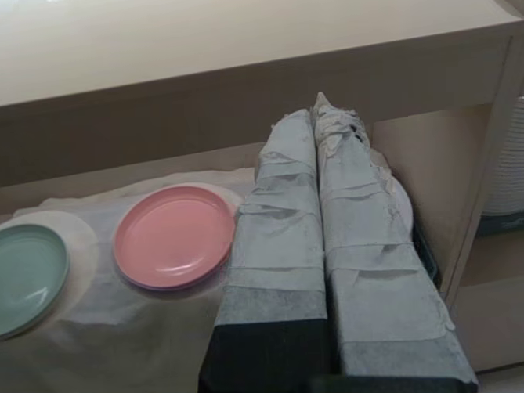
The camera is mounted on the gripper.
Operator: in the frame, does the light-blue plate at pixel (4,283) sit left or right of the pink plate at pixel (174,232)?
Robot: left
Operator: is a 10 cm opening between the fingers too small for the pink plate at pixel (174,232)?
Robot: yes
